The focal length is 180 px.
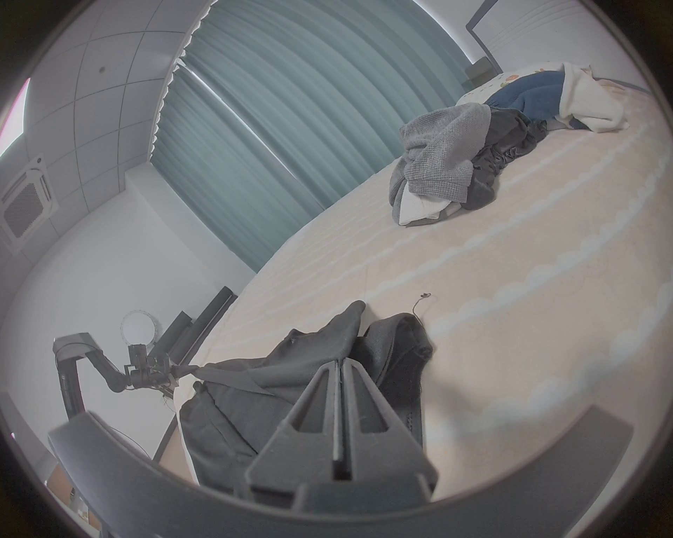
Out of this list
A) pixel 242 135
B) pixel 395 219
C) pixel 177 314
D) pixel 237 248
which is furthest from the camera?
pixel 237 248

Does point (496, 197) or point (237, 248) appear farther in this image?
point (237, 248)

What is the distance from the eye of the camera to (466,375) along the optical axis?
9.2 centimetres

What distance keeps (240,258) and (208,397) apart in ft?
8.508

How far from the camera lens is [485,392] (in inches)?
2.99

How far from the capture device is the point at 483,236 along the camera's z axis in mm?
159

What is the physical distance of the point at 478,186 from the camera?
181 mm

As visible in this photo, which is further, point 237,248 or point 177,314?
point 237,248

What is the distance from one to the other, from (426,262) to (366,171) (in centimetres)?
143.3

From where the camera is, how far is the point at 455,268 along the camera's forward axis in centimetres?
16.2

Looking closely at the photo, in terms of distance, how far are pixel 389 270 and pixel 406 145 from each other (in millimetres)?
217

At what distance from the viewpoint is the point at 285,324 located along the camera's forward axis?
1.097ft

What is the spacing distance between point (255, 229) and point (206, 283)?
40.36 inches

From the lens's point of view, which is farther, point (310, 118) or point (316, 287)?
point (310, 118)

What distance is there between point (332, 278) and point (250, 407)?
25.2cm

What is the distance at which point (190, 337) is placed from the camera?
1710 millimetres

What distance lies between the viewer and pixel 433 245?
209 millimetres

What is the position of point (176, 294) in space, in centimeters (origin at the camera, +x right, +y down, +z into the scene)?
(-199.5, 31.8, 181.2)

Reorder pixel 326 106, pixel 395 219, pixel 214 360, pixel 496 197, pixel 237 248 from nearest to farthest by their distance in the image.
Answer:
1. pixel 496 197
2. pixel 395 219
3. pixel 214 360
4. pixel 326 106
5. pixel 237 248

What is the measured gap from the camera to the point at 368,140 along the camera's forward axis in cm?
122.1

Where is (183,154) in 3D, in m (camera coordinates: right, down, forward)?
(-1.816, -1.365, 1.541)

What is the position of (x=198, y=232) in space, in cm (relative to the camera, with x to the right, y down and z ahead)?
(-196.1, -52.5, 218.5)

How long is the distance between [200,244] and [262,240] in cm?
96.5
